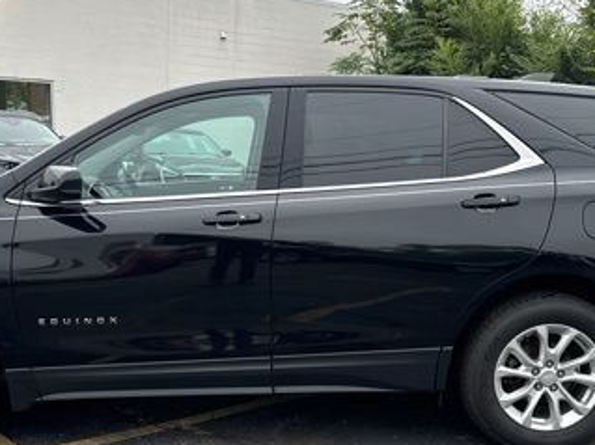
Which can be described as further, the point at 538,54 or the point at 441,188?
the point at 538,54

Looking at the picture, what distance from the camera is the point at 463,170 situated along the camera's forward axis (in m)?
4.09

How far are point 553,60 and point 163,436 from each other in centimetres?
1570

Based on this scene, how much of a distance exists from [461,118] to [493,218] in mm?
526

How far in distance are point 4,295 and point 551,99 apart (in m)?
2.81

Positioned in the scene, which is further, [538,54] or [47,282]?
[538,54]

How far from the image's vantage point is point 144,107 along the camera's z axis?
3994 millimetres

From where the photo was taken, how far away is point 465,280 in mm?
3976

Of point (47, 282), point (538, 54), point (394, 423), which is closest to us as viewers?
point (47, 282)

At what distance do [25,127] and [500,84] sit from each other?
1017 centimetres

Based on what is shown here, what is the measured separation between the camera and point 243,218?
12.7 ft

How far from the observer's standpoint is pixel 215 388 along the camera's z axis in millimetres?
3943

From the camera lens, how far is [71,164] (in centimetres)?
392

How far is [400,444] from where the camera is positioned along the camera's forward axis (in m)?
4.21

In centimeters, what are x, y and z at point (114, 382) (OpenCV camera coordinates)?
(-85, 74, 386)

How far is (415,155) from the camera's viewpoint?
13.5 ft

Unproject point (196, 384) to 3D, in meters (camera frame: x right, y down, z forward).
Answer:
(-0.47, 0.76, 3.91)

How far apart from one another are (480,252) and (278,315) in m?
0.98

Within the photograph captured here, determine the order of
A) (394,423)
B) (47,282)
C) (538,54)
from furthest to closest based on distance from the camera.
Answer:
(538,54)
(394,423)
(47,282)

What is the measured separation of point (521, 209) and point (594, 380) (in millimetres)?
907

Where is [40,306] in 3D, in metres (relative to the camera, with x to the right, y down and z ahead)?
(-1.16, 0.38, 3.77)

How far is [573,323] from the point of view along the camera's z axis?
4072 mm
